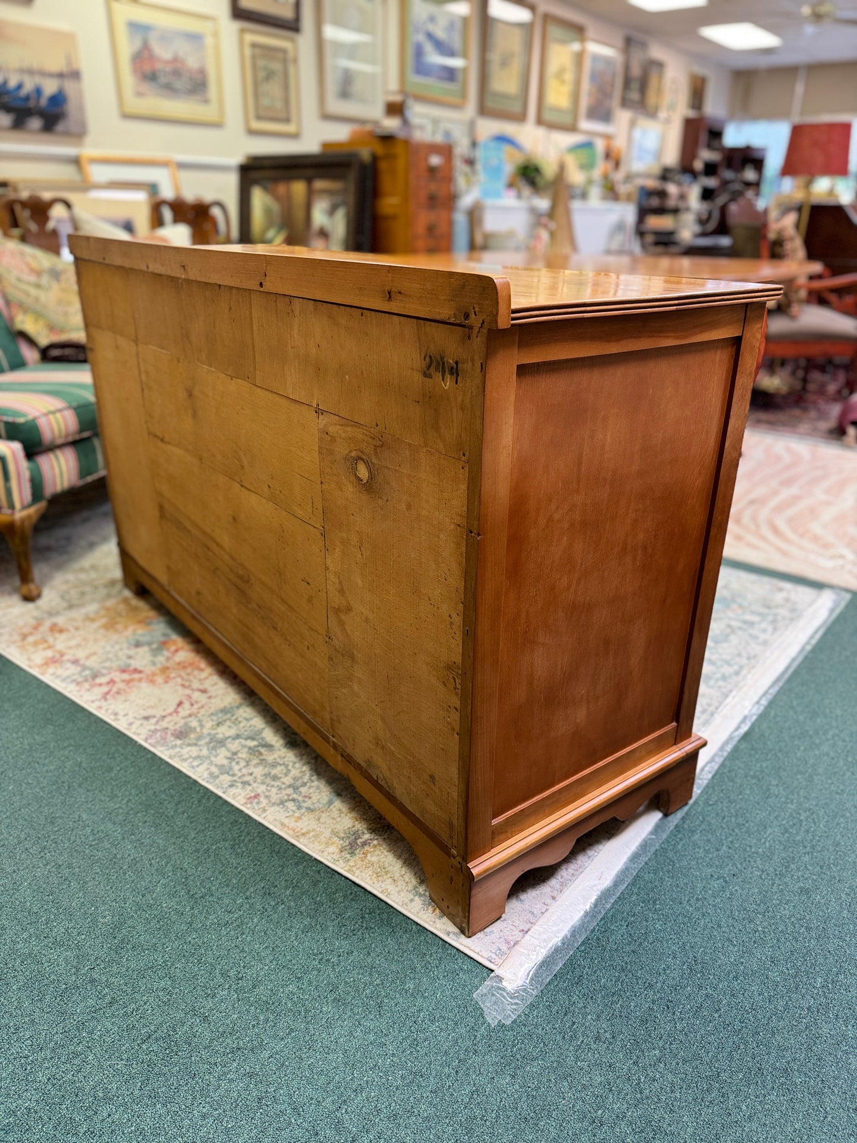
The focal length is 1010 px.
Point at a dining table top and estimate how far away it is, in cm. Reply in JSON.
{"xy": [638, 264], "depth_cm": 359.0}
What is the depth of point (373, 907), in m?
1.732
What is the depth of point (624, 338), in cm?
147.2
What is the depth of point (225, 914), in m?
1.719
